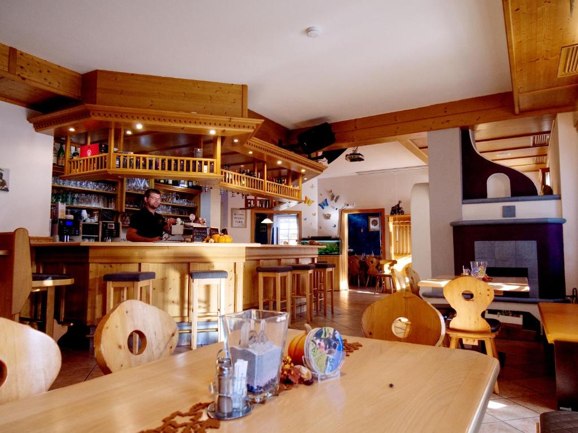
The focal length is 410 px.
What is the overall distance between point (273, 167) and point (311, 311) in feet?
10.5

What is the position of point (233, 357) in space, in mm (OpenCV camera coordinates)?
(-137, 344, 994)

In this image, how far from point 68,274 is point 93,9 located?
2.77 m

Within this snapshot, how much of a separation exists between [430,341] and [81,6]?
408 centimetres

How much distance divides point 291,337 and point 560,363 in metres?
1.57

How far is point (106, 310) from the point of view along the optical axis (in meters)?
4.19

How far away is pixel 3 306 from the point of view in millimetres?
3382

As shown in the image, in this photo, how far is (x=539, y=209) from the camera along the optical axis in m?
5.68

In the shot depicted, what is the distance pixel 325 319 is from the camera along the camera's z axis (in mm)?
6281

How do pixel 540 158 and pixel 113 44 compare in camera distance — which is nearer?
pixel 113 44

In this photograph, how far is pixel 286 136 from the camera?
759cm

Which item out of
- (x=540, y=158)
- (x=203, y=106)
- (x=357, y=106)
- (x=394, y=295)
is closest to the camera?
(x=394, y=295)

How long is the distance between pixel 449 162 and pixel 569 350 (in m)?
4.50

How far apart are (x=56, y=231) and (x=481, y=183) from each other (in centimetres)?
657

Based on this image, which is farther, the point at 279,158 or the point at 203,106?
the point at 279,158

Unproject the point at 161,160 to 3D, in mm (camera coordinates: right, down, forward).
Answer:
(-1709, -748, 5443)

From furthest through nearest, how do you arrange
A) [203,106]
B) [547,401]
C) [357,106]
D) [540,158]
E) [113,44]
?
[540,158], [357,106], [203,106], [113,44], [547,401]

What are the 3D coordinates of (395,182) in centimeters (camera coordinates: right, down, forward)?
(308, -98, 1181)

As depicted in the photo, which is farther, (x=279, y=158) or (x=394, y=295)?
(x=279, y=158)

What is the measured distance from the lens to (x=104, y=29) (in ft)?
13.7

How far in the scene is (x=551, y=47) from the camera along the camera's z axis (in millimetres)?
3797

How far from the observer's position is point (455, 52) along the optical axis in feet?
15.4

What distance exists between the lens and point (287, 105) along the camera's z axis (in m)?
6.41
